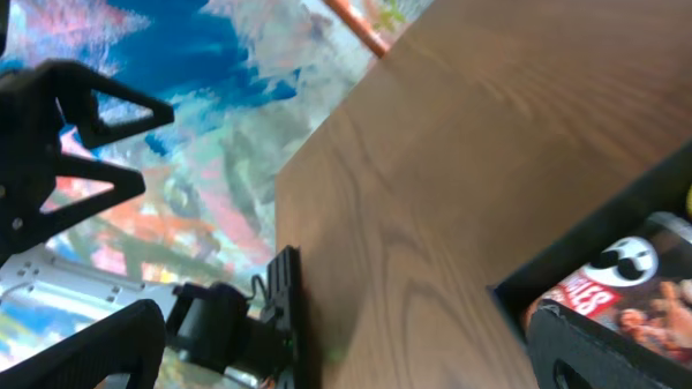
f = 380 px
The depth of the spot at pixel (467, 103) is 20 inches.
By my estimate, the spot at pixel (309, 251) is 24 inches from the camera.
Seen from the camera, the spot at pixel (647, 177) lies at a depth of 8 inches.
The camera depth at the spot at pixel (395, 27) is 34 inches.
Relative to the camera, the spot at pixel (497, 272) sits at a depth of 13 inches.
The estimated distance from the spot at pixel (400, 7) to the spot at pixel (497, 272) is 27 inches.
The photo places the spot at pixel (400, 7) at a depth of 33 inches.
